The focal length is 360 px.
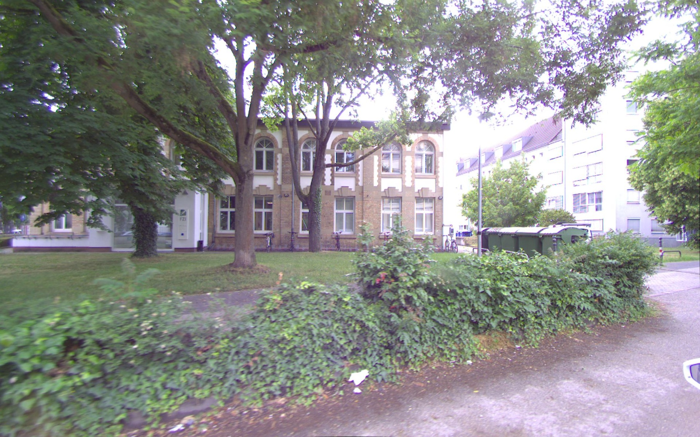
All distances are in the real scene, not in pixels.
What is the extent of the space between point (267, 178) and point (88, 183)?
41.5ft

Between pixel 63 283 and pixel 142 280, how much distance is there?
4.73ft

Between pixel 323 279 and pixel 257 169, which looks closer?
pixel 323 279

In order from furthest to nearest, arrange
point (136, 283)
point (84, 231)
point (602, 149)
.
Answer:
point (602, 149)
point (84, 231)
point (136, 283)

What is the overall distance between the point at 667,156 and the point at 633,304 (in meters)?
9.14

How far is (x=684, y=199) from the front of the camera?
23327 millimetres

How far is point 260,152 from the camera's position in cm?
2209

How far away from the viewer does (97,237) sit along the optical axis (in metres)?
19.3

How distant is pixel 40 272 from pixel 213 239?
43.1 ft

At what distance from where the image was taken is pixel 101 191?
9899 millimetres

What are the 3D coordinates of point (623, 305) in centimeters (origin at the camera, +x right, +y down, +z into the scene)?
(454, 136, 602)

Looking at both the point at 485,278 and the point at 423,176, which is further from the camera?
the point at 423,176

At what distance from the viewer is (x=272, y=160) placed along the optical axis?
21971 mm

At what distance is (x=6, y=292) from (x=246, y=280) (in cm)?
384

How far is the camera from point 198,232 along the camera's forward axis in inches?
823

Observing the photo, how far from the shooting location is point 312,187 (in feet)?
53.8

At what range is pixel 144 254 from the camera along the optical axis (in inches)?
545

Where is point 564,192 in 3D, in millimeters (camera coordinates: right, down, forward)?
(26542, -3402, 44996)

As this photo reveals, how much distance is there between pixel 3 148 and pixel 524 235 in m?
16.1

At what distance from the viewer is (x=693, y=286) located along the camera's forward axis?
9.06 meters

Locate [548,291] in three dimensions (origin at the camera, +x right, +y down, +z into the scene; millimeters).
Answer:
(2768, 962, 5084)

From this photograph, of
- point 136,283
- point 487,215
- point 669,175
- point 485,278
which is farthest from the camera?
point 487,215

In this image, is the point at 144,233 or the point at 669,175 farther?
the point at 669,175
